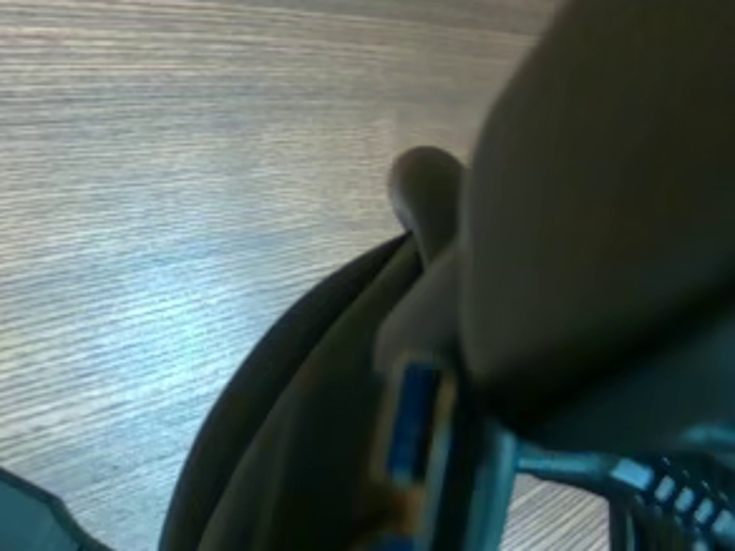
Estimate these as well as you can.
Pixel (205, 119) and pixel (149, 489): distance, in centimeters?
14.5 cm.

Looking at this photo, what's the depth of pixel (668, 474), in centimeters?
10.5 cm.

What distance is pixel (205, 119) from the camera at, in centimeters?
32.2 cm.

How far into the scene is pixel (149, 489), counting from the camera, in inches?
11.2 in.

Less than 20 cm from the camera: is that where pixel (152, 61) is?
No.

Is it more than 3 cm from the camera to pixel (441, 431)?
Yes.

